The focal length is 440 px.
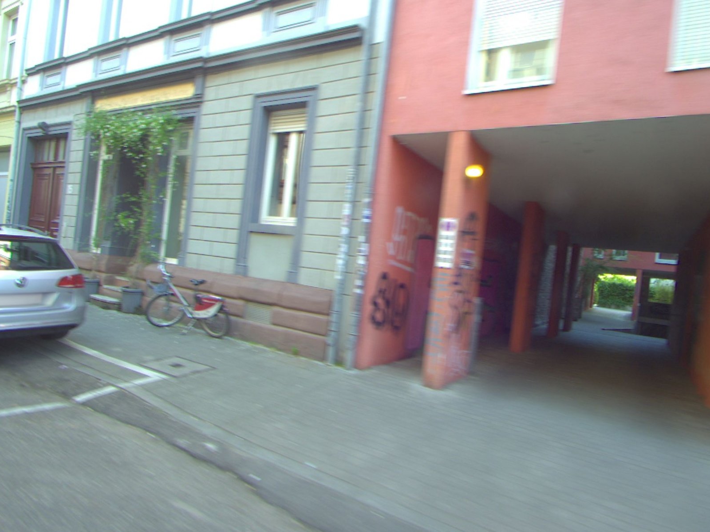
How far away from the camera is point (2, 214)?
44.4 feet

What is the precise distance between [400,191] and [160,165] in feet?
17.4

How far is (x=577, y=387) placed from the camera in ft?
20.5

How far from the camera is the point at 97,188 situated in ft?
35.1

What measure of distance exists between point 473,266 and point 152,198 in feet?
21.3

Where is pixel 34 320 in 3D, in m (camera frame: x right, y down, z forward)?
(-3.66, 0.61, 5.24)

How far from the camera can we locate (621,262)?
2423cm

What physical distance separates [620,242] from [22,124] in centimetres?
1737

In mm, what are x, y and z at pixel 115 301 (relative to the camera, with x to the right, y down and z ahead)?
(-4729, 690, 8973)

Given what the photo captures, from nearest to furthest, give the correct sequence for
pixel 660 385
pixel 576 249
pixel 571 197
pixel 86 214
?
pixel 660 385
pixel 571 197
pixel 86 214
pixel 576 249

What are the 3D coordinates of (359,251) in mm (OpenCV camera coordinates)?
(72, -188, 6076)

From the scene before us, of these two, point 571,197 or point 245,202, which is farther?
point 571,197

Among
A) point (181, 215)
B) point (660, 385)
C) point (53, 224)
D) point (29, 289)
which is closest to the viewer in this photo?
point (29, 289)

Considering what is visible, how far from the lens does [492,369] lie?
6.90 meters

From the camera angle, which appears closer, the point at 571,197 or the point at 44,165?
the point at 571,197

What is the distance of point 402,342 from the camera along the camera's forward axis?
264 inches

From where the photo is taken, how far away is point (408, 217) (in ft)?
21.5

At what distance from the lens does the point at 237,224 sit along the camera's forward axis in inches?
299

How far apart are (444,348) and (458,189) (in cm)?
189

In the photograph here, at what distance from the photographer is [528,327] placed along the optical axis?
914 cm

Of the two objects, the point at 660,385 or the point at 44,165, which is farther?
the point at 44,165

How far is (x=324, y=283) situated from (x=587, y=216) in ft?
21.7

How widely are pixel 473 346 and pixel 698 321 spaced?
4.95 meters
